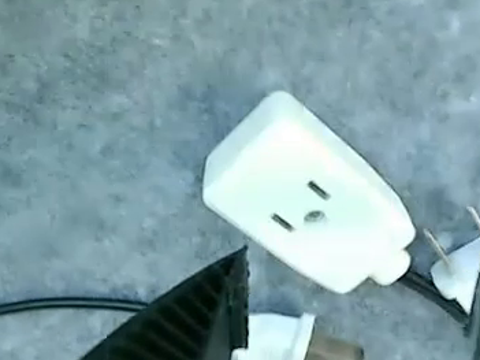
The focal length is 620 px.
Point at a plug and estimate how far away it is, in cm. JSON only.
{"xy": [283, 178], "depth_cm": 14.0}
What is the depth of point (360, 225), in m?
0.15
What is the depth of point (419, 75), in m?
0.16
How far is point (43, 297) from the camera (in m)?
0.18
